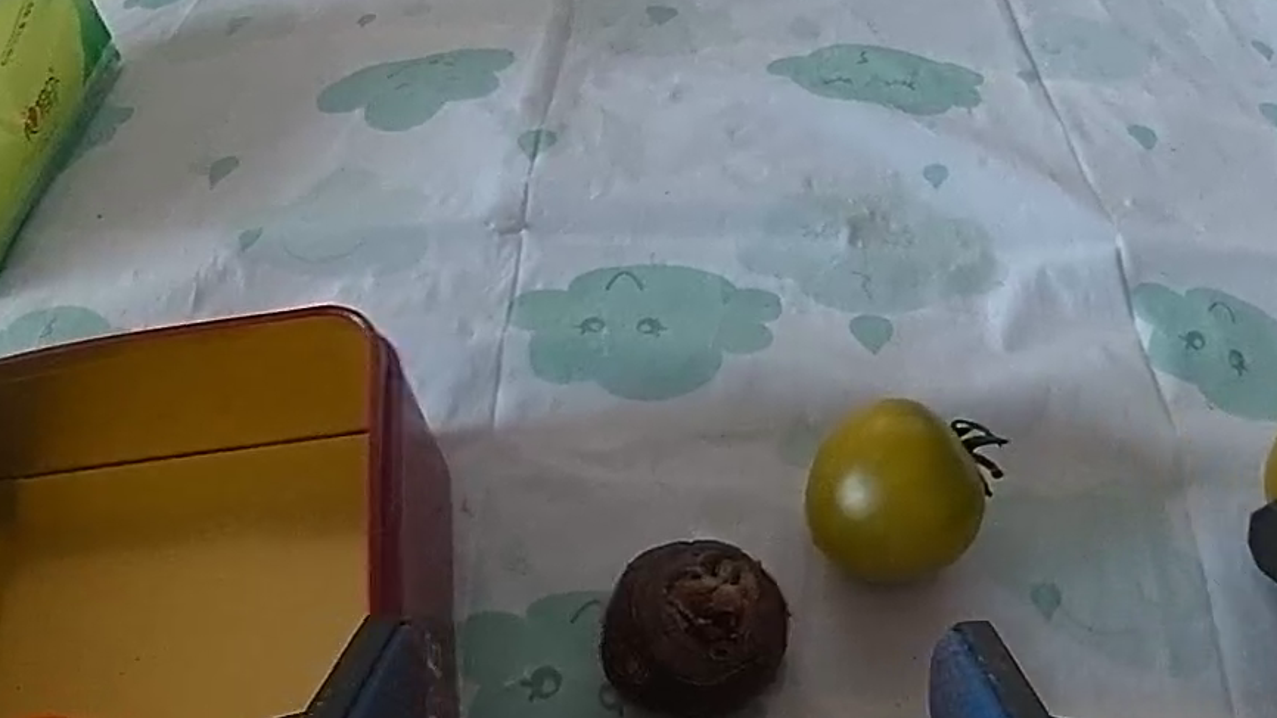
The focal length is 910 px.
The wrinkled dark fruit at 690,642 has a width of 1.4 inches.
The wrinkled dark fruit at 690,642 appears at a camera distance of 6.4 inches.
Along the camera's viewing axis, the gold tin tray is 7.7 inches out.
